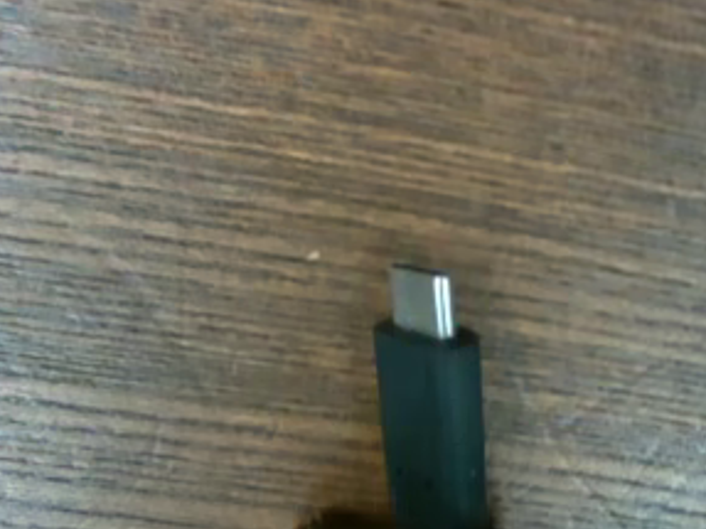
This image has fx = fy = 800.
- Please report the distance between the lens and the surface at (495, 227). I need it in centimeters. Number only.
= 8.5
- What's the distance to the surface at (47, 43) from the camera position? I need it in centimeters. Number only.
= 8.0
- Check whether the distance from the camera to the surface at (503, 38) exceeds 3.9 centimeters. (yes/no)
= yes
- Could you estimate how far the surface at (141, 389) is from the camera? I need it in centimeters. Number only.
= 9.1
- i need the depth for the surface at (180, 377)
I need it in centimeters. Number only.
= 9.0
